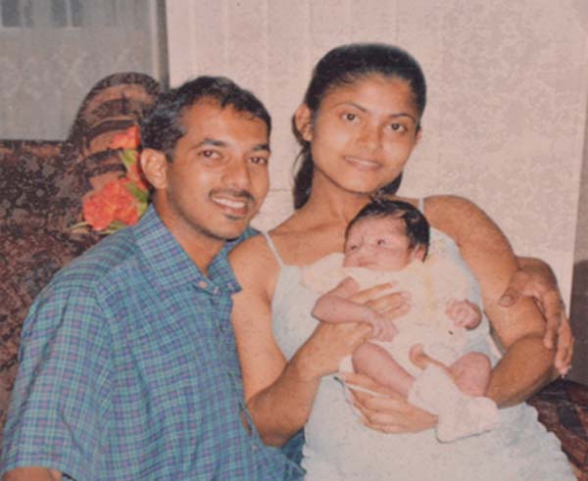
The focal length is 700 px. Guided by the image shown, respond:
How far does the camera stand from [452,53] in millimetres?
1600

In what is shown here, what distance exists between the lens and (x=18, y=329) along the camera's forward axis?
142cm

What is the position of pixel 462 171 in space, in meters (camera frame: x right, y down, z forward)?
(0.41, -0.17, 1.68)

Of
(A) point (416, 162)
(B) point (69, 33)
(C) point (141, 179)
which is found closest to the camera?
(C) point (141, 179)

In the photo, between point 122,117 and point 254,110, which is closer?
point 254,110

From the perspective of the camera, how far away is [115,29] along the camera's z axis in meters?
3.21

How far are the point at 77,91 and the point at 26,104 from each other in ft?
0.90

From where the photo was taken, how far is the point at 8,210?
5.59 feet

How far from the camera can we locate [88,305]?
96 centimetres

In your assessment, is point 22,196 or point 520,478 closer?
point 520,478

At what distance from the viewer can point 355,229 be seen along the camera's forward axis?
1093 mm

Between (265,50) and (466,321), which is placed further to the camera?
(265,50)

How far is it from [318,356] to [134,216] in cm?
55

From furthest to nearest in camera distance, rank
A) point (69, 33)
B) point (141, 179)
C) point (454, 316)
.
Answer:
point (69, 33) > point (141, 179) > point (454, 316)

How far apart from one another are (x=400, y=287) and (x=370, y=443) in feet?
0.82

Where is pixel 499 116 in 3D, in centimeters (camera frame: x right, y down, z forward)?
(48, -29, 162)

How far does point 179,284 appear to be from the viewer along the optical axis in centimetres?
108

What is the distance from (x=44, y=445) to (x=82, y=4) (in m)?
2.67

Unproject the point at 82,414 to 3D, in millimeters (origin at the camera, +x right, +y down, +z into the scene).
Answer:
(-282, 233, 930)

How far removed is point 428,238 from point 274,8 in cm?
74

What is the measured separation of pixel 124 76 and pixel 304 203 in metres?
0.69

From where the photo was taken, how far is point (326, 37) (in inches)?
62.5

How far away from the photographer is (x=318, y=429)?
1.14 metres
